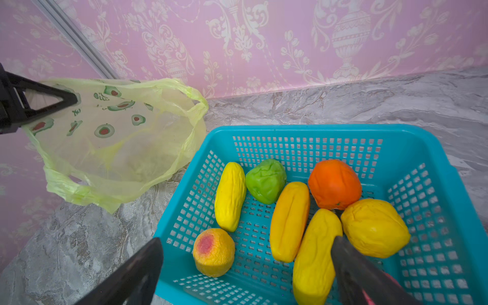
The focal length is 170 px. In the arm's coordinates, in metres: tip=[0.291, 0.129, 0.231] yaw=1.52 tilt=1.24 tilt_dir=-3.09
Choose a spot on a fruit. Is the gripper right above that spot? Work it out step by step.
Fruit: at (289, 222)
Spot straight below the gripper: (288, 292)
Gap right in the picture ≈ 0.020 m
Gap up in the picture ≈ 0.074 m
Picture right, in the arm's axes = (cos(yaw), sin(yaw)) = (cos(1.52), sin(1.52)) = (0.051, 0.999)
Picture up, in the arm's axes = (-sin(yaw), cos(yaw)) = (-0.999, 0.051)
Move = gap right · picture right + gap up · picture up = 0.020 · (0.051, 0.999) + 0.074 · (-0.999, 0.051) = (-0.073, 0.024) m
New position = tip + move = (0.291, 0.129) + (-0.073, 0.024) = (0.218, 0.153) m
Length of the move = √((-0.073)² + 0.024²) = 0.077 m
Lined up (within 0.02 m)? 0.077 ≥ 0.02, so no
